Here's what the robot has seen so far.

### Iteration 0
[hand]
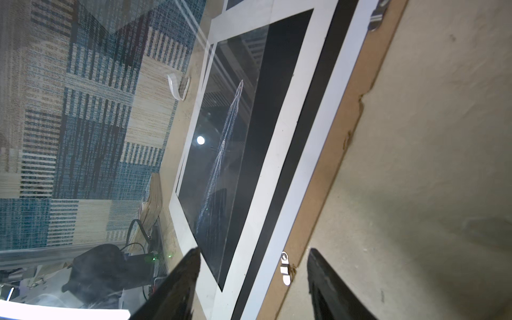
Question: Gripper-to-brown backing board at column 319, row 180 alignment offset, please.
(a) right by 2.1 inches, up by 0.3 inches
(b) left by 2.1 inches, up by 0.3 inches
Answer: (a)


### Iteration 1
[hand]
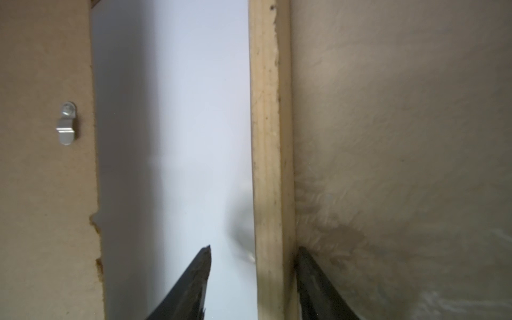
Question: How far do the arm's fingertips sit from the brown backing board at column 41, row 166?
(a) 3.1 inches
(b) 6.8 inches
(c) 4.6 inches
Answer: (c)


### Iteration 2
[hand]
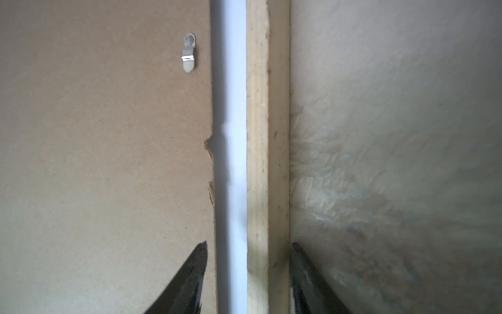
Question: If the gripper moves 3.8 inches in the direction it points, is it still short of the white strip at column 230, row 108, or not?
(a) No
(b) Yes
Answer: (a)

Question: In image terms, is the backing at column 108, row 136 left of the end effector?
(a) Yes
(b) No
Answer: (a)


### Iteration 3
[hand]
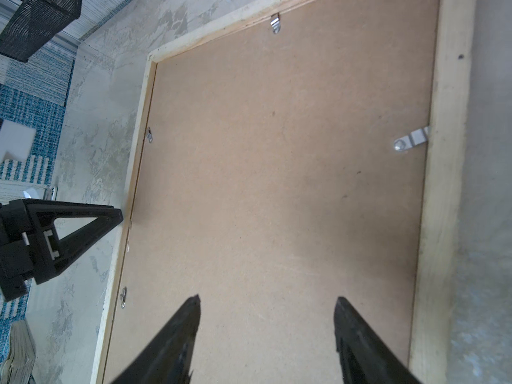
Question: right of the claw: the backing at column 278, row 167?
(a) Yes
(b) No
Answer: (a)

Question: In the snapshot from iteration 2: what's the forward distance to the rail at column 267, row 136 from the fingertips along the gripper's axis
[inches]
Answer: 0.6 inches


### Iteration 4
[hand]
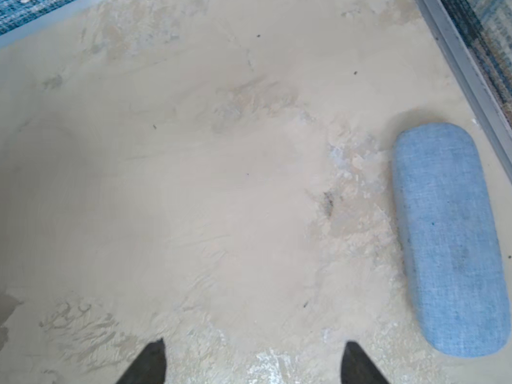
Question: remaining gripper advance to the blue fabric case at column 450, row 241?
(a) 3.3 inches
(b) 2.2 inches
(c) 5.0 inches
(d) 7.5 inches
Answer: (c)


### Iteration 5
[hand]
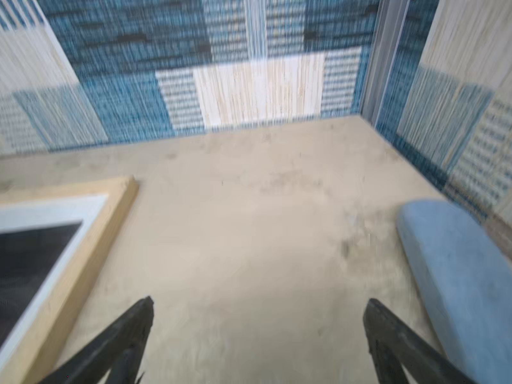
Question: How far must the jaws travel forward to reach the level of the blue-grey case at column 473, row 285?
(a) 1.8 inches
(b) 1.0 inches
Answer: (a)

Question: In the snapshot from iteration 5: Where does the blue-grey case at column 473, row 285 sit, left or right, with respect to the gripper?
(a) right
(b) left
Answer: (a)

